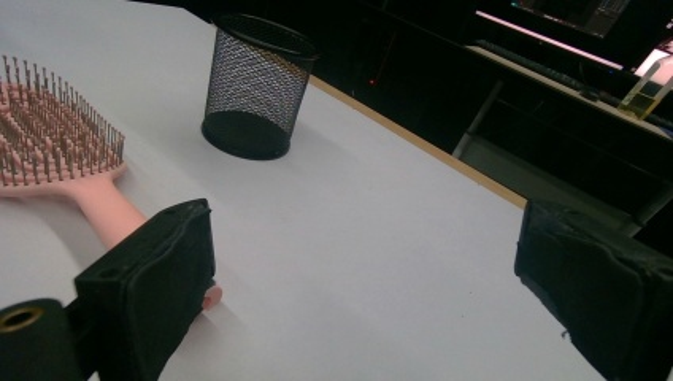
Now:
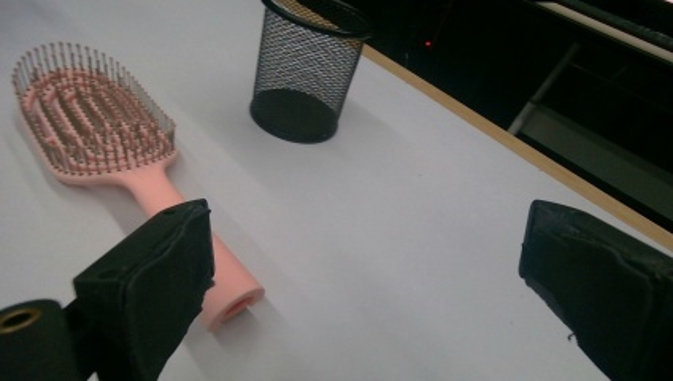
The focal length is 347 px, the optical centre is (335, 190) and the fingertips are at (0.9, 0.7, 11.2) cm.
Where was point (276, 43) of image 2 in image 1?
[228, 66]
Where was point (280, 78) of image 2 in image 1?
[232, 100]
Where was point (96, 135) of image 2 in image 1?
[33, 147]
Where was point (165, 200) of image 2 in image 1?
[117, 210]
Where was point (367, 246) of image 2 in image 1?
[325, 253]
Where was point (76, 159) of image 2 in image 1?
[11, 171]
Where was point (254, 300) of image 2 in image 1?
[211, 304]
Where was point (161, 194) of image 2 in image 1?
[111, 204]
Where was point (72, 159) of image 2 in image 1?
[5, 171]
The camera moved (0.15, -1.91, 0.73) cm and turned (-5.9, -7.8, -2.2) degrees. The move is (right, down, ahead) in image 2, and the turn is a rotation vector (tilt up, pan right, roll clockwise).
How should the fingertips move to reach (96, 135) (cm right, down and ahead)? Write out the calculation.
Match in image 1: (33, 147)
Lens distortion: small
Without the rotation = (33, 147) rotated by (5.9, 7.8, 2.2) degrees = (105, 106)
Disparity in y = 106 - 135 = -29 px
Pixels from centre = 106 - 190 = -84 px
Depth = (focal length * move down - pixels from centre * move ahead) / disparity = (347 * (-1.91) - (-84) * 0.73) / (-29) = (-662.77 - (-61.32)) / (-29) = -601.45 / (-29) = 20.7 cm
Right of the camera ≈ -14.4 cm
Down from the camera ≈ -3.3 cm
From the fingertips = (right, down, depth) - fingertips = (-14.4, -3.3, 20.7) - (0.9, 0.7, 11.2) = (-15.3, -4.0, 9.5) cm
Would closing now pinch that exact spot? no
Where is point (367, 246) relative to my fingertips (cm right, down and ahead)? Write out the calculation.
Match in image 1: (325, 253)
Lens distortion: small
Without the rotation = (325, 253) rotated by (5.9, 7.8, 2.2) degrees = (371, 217)
Disparity in y = 217 - 246 = -29 px
Pixels from centre = 217 - 190 = 27 px
Depth = (focal length * move down - pixels from centre * move ahead) / disparity = (347 * (-1.91) - 27 * 0.73) / (-29) = (-662.77 - 19.71) / (-29) = -682.48 / (-29) = 23.5 cm
Right of the camera = (x - centre x) * depth / focal length = (367 - 335) * 23.5 / 347 = 2.2 cm
Down from the camera = (y - centre y) * depth / focal length = (246 - 190) * 23.5 / 347 = 3.8 cm
From the fingertips = (right, down, depth) - fingertips = (2.2, 3.8, 23.5) - (0.9, 0.7, 11.2) = (1.3, 3.1, 12.3) cm
Would closing now pinch that exact spot? no
